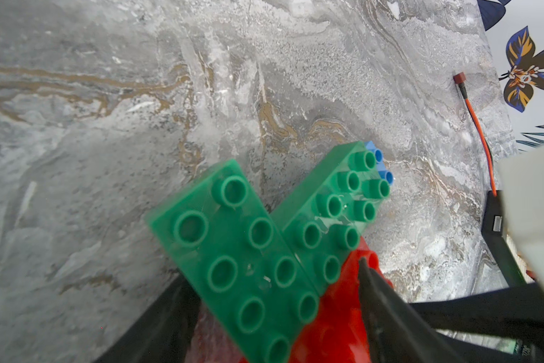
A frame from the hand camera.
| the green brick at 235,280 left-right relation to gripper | Left. |
